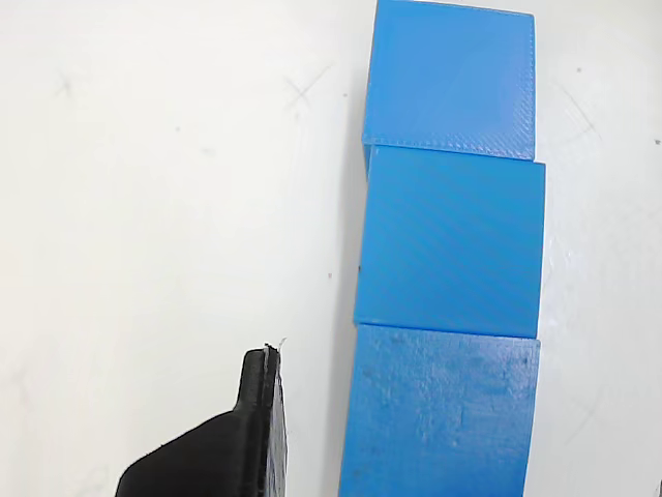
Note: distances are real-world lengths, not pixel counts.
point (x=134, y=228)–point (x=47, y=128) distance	2.5 inches
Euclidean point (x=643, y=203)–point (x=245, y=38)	6.6 inches
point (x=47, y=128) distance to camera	10.6 inches
